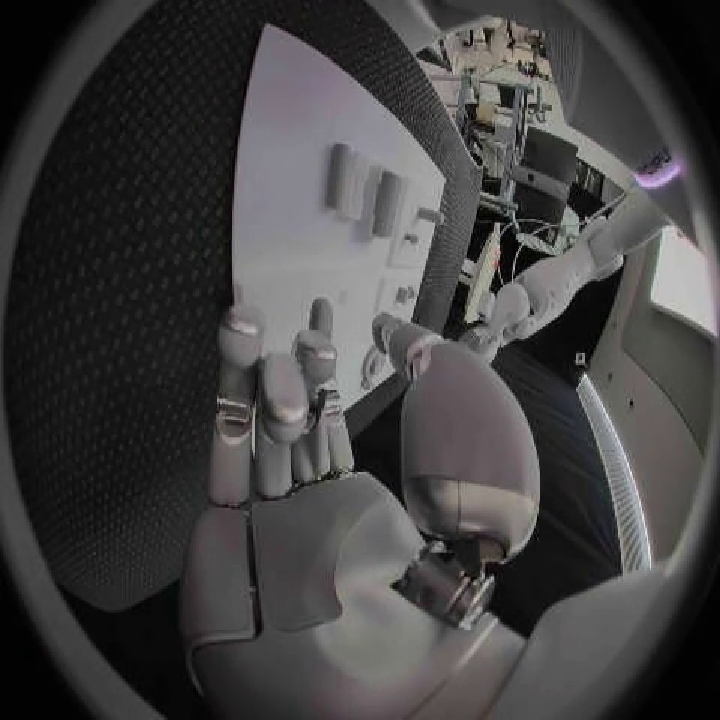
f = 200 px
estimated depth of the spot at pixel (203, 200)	0.102 meters
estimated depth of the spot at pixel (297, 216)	0.161 meters
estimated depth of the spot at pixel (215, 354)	0.154 meters
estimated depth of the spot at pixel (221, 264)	0.133 meters
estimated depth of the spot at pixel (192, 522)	0.183 meters
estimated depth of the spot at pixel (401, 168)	0.227 meters
